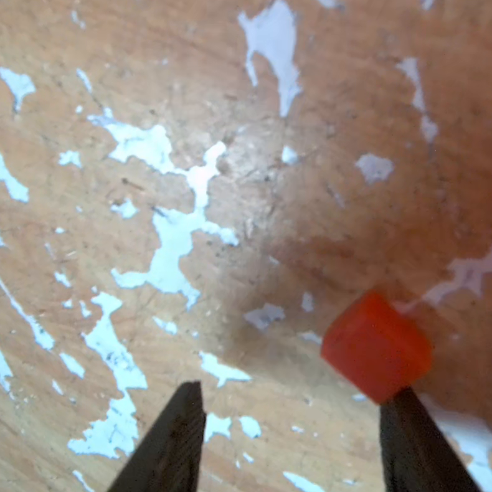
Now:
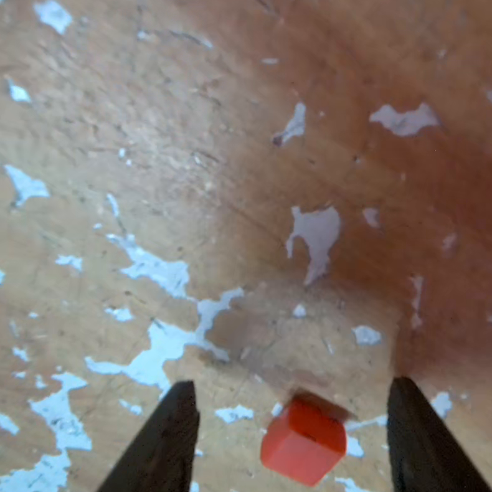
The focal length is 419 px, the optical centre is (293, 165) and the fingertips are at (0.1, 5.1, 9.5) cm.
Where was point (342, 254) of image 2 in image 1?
[309, 58]
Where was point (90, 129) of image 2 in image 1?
[44, 1]
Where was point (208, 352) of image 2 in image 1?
[215, 237]
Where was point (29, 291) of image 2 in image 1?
[49, 204]
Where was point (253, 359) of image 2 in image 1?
[260, 234]
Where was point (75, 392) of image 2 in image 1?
[115, 316]
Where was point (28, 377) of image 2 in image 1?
[74, 306]
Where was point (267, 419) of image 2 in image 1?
[301, 317]
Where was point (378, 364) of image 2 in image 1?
[402, 207]
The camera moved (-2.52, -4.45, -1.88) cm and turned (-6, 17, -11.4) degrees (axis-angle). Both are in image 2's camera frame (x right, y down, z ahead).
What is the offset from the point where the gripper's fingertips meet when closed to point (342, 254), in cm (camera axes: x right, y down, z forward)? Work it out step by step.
In image 1: (309, 58)
Lens distortion: small
Without the rotation = (309, 58) rotated by (6, -17, 11.4) degrees = (209, -1)
Disparity in y = -1 - 254 = -255 px
Pixels from centre = -1 - 165 = -166 px
Depth = (focal length * move down - pixels from centre * move ahead) / disparity = (419 * (-4.45) - (-166) * (-1.88)) / (-255) = (-1864.55 - 312.08) / (-255) = -2176.63 / (-255) = 8.5 cm
Right of the camera = (x - centre x) * depth / focal length = (342 - 293) * 8.5 / 419 = 1.0 cm
Down from the camera = (y - centre y) * depth / focal length = (254 - 165) * 8.5 / 419 = 1.8 cm
From the fingertips = (right, down, depth) - fingertips = (1.0, 1.8, 8.5) - (0.1, 5.1, 9.5) = (0.9, -3.3, -1.0) cm
Between the fingers? no
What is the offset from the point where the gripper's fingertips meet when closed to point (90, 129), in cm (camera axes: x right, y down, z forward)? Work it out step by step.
In image 1: (44, 1)
Lens distortion: small
Without the rotation = (44, 1) rotated by (6, -17, 11.4) degrees = (-132, -184)
Disparity in y = -184 - 129 = -313 px
Pixels from centre = -184 - 165 = -349 px
Depth = (focal length * move down - pixels from centre * move ahead) / disparity = (419 * (-4.45) - (-349) * (-1.88)) / (-313) = (-1864.55 - 656.12) / (-313) = -2520.67 / (-313) = 8.1 cm
Right of the camera = (x - centre x) * depth / focal length = (90 - 293) * 8.1 / 419 = -3.9 cm
Down from the camera = (y - centre y) * depth / focal length = (129 - 165) * 8.1 / 419 = -0.7 cm
From the fingertips = (right, down, depth) - fingertips = (-3.9, -0.7, 8.1) - (0.1, 5.1, 9.5) = (-4.0, -5.8, -1.4) cm
Between the fingers? no
